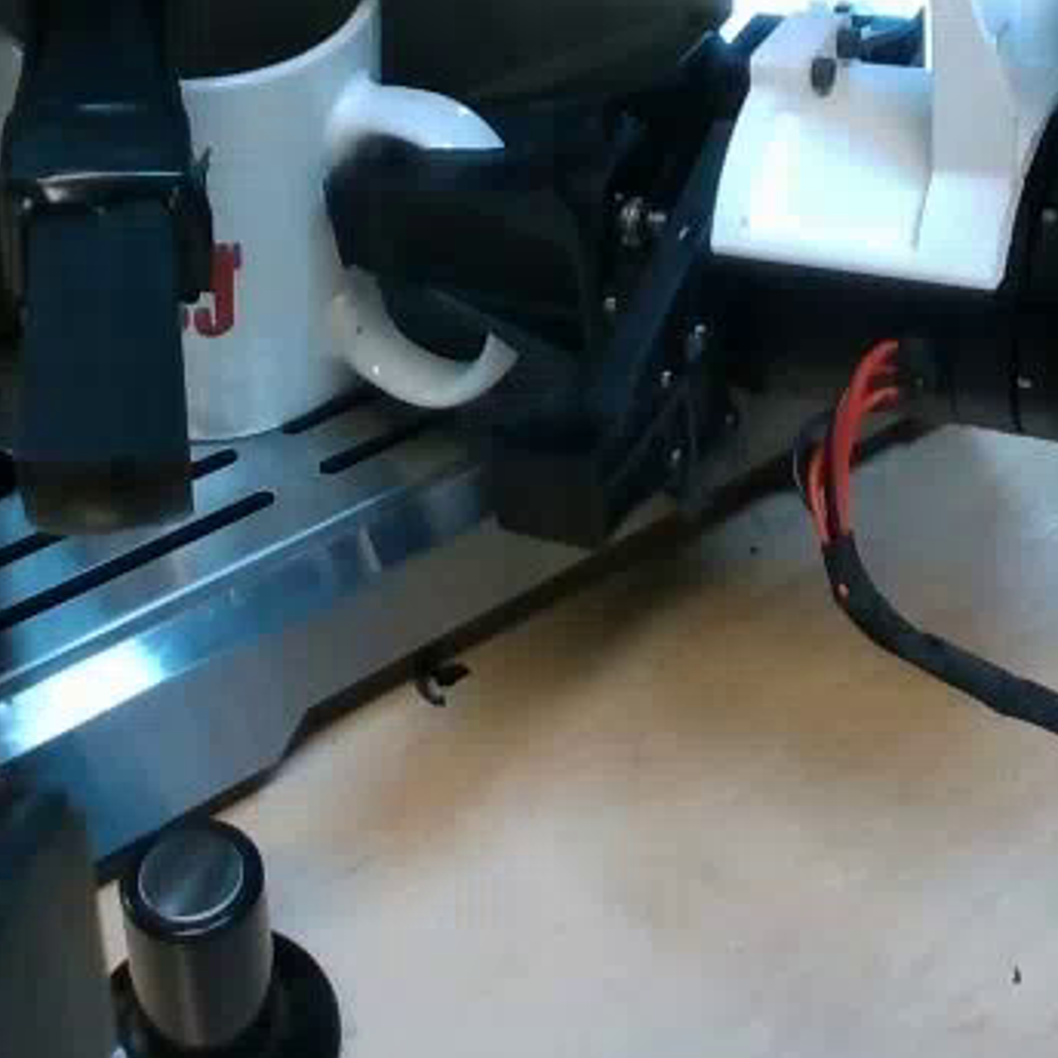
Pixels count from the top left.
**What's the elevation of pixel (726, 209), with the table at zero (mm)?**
159

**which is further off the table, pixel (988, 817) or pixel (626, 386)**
pixel (626, 386)

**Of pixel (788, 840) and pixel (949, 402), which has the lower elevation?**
pixel (788, 840)

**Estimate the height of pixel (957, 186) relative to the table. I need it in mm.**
172

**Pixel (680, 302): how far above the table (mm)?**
150

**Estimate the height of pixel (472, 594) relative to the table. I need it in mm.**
32

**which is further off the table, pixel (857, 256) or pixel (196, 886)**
pixel (857, 256)

